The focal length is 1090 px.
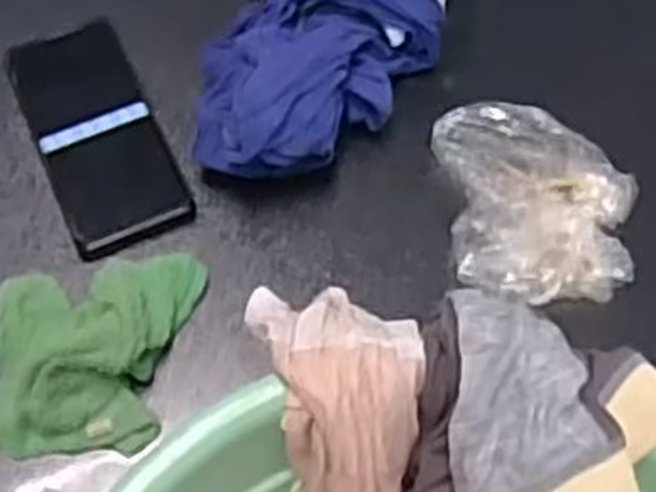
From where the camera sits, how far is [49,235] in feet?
2.209

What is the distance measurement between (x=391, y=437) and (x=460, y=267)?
178 mm

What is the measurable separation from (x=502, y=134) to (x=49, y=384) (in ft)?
1.019

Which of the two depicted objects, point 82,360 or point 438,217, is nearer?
point 82,360

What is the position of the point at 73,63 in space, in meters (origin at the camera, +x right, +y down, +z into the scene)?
(-0.170, -0.122, 0.722)

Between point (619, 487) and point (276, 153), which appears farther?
point (276, 153)

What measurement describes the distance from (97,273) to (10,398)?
0.285ft

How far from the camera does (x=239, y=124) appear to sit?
63.1cm

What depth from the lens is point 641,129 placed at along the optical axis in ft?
2.359

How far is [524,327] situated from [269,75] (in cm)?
22.9

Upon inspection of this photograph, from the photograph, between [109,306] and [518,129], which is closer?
[109,306]

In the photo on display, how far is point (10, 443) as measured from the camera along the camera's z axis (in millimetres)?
606

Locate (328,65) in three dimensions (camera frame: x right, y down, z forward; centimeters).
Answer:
(0.0, -11.0, 66.0)

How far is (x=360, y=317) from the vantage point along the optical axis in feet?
1.717

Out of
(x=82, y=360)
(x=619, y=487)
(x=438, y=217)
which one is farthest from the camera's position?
(x=438, y=217)

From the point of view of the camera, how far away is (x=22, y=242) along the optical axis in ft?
2.208

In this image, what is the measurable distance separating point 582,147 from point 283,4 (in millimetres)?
212

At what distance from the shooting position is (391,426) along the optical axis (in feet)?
1.645

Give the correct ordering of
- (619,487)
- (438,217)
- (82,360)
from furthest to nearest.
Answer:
(438,217) → (82,360) → (619,487)

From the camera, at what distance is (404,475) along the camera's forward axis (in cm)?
52.1

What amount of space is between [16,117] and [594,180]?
37.5 cm

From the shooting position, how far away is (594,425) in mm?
482

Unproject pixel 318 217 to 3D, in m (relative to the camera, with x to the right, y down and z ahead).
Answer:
(-0.006, -0.019, 0.686)
